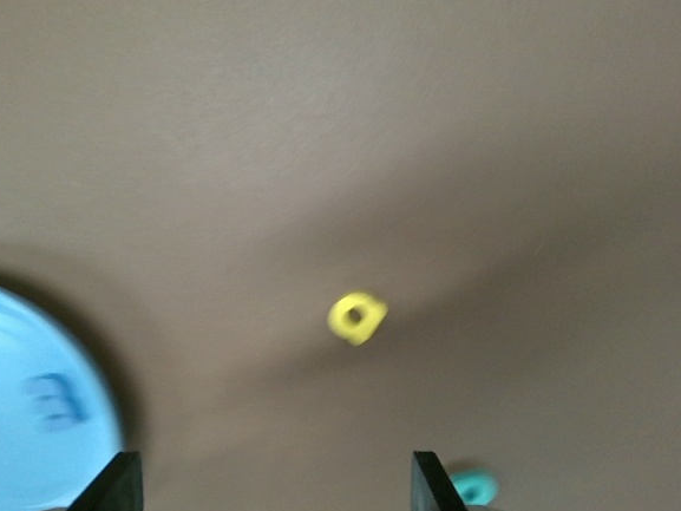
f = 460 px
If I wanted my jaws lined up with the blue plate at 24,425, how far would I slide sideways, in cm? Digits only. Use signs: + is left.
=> 17.1
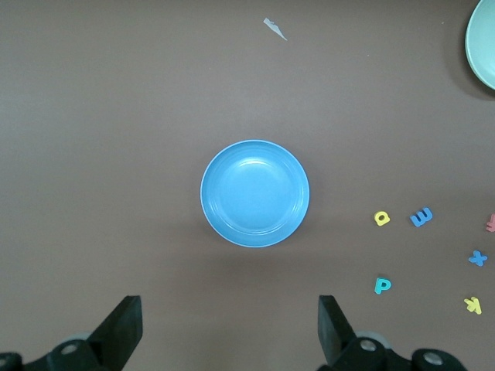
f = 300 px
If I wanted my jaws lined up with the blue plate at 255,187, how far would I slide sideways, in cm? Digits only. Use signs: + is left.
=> -2.0
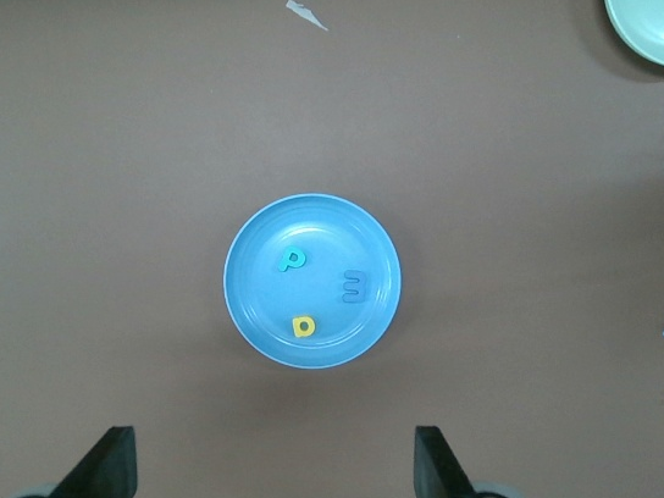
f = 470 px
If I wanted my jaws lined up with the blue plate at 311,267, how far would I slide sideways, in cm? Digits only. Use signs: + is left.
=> -1.6
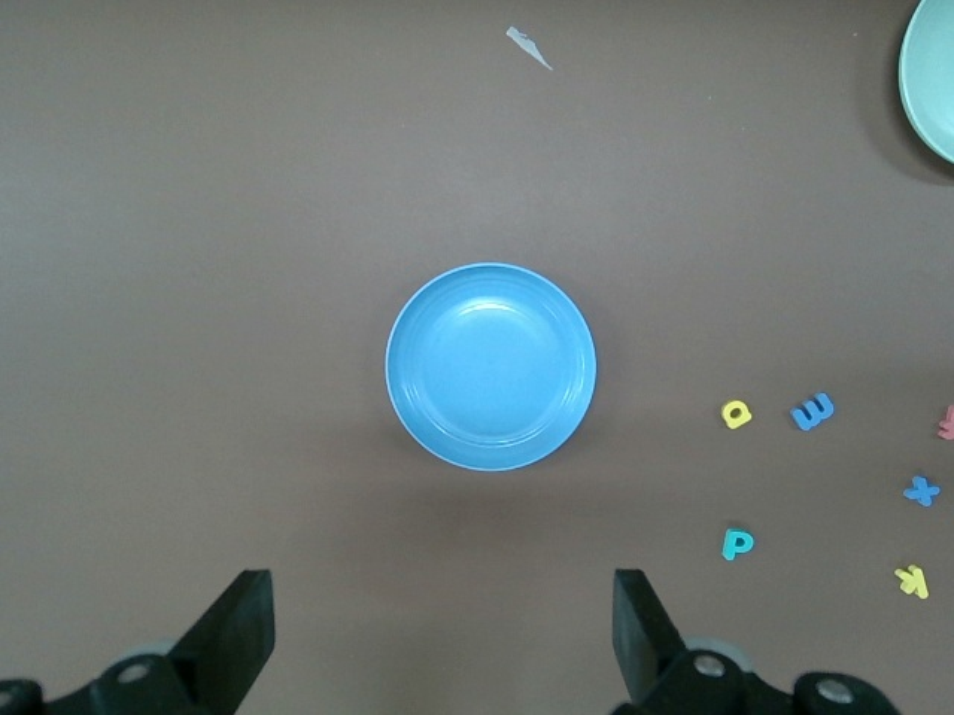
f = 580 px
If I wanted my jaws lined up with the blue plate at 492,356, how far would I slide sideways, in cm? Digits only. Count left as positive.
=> -2.0
